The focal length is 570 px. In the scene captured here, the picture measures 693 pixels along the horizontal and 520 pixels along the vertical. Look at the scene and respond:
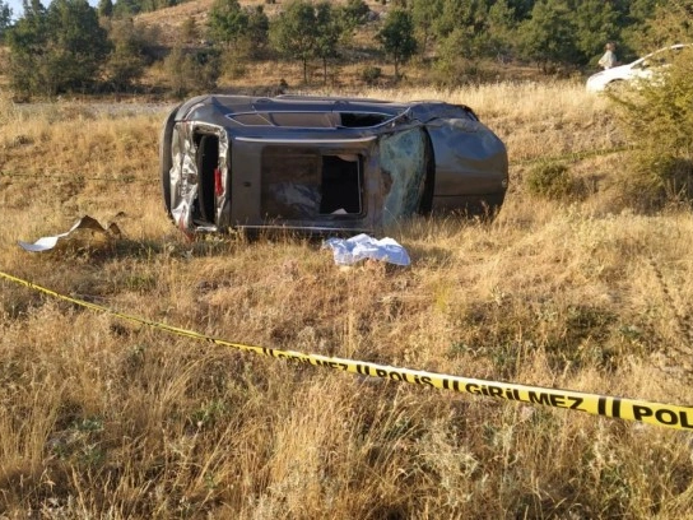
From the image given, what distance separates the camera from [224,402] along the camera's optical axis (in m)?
2.95

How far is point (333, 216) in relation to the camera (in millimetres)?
6889

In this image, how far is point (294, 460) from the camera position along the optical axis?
238 centimetres

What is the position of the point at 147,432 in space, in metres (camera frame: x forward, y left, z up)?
(2.76, 0.96, -0.83)

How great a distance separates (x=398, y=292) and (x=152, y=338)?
6.58 feet

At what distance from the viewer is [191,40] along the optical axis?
40753mm

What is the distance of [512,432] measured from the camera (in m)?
2.57

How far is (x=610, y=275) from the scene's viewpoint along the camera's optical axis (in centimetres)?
500

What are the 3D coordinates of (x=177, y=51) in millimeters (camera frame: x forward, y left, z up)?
(32110, 9491, 11717)

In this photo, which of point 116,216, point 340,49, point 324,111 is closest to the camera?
point 324,111

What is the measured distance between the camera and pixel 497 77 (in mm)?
28369

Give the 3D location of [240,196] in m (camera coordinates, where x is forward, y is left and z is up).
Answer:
(6.41, 1.19, 0.71)

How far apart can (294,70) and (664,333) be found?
3160cm

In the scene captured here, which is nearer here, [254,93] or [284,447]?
[284,447]

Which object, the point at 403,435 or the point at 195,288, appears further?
the point at 195,288

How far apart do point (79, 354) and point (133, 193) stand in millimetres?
9527

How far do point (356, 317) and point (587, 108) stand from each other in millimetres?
11205

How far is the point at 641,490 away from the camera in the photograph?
2202mm

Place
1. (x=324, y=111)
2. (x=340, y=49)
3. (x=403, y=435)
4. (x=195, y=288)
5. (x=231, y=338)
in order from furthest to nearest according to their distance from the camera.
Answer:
(x=340, y=49), (x=324, y=111), (x=195, y=288), (x=231, y=338), (x=403, y=435)

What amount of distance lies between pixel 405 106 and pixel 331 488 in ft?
18.9

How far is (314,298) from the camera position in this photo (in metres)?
4.65

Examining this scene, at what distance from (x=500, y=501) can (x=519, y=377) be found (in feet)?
3.77

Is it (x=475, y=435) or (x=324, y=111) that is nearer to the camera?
(x=475, y=435)
